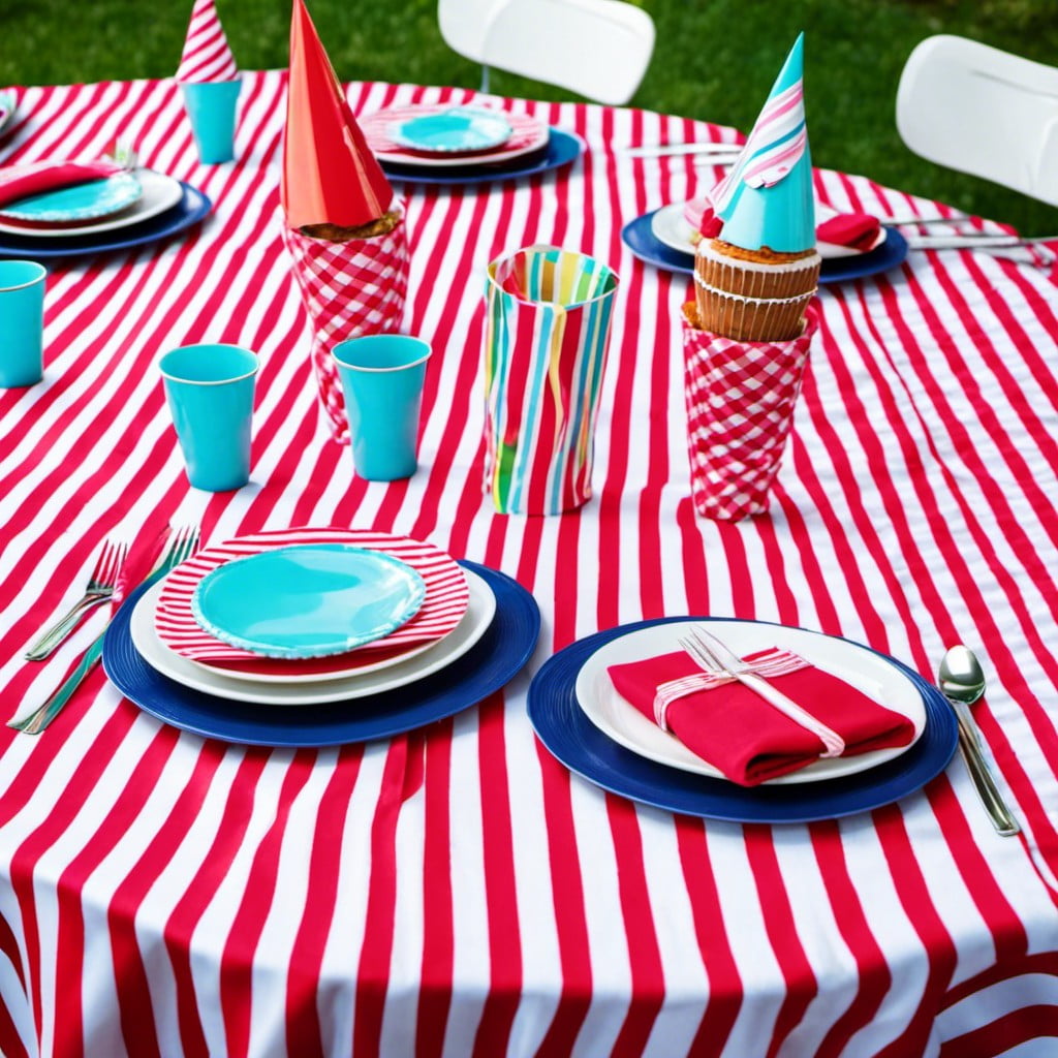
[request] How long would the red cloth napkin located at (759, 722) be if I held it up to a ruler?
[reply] Roughly 0.21 meters
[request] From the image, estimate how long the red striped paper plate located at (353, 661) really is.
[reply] Roughly 0.24 meters
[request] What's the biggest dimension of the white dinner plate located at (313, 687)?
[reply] Roughly 0.24 meters
